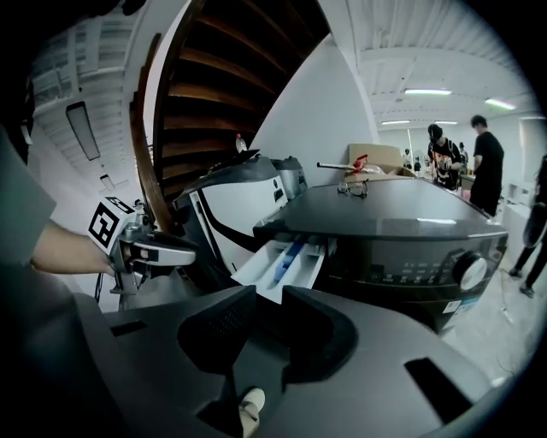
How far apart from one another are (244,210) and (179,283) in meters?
1.822

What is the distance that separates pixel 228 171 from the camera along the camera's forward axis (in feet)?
1.828

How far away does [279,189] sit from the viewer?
2.483 ft

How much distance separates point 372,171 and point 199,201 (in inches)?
43.24

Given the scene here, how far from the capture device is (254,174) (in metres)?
0.573

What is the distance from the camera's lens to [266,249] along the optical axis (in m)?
0.323

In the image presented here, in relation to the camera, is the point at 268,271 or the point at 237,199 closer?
the point at 268,271

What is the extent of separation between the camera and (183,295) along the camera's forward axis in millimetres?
1340

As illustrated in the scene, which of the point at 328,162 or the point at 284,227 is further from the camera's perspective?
the point at 328,162

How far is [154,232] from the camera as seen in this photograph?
0.199 meters

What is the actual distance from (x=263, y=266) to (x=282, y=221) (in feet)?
0.420

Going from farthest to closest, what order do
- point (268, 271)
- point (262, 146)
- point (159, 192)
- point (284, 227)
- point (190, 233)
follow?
point (262, 146), point (159, 192), point (190, 233), point (284, 227), point (268, 271)

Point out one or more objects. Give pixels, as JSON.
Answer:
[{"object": "round dial", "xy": [465, 273]}]

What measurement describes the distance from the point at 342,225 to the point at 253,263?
21.1cm

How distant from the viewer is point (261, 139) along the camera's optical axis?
1.600 meters

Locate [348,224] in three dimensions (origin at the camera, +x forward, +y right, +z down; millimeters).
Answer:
(235, 151, 6)

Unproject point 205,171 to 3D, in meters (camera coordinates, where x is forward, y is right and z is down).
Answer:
(1.516, -0.869, -0.653)

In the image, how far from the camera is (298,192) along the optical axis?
124.9 centimetres
